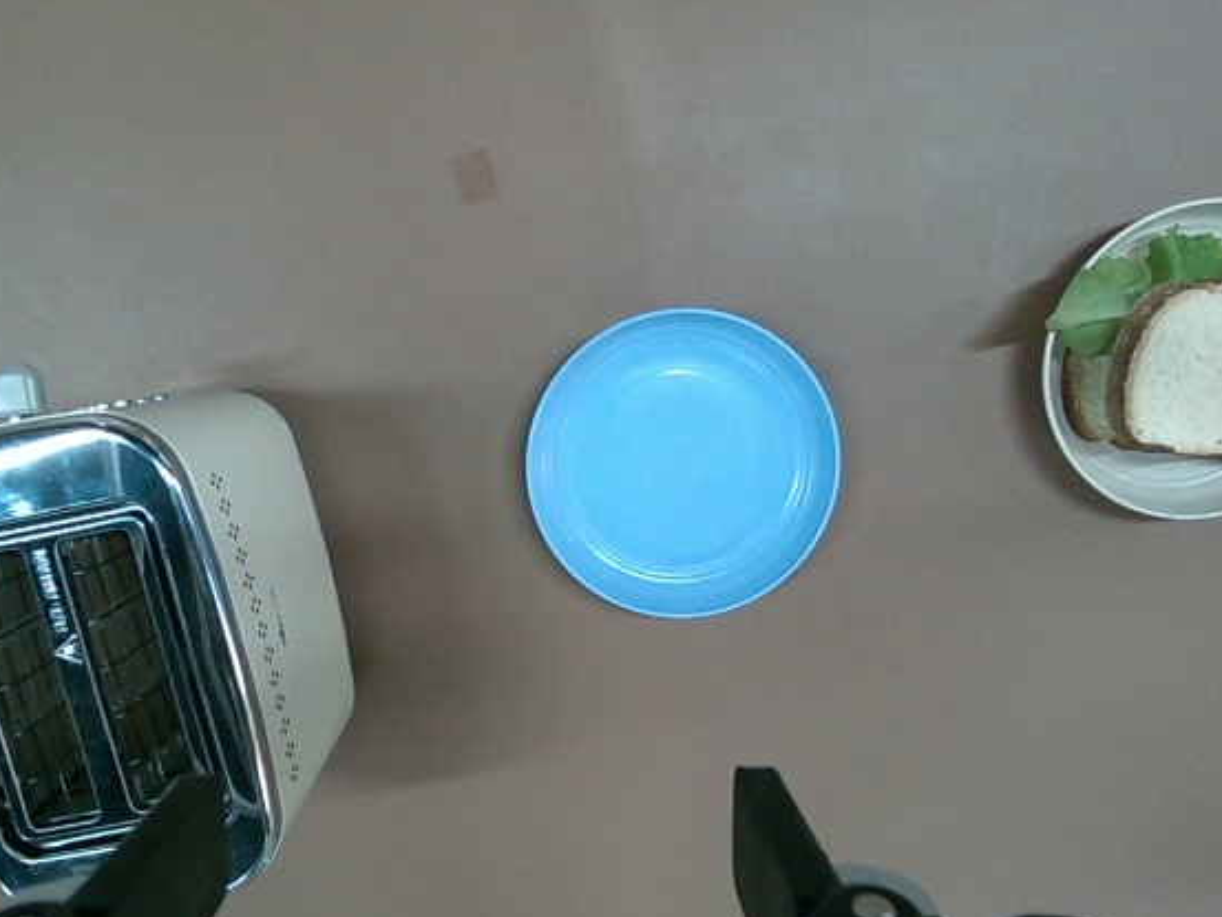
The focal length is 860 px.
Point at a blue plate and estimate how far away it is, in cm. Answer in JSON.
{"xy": [681, 443], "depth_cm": 55.7}
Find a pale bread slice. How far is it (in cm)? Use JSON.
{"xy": [1174, 387], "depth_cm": 50.8}
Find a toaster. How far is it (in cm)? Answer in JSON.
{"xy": [113, 568], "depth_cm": 42.3}
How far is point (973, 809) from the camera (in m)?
0.600
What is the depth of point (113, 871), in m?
0.117
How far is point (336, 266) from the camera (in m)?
0.553
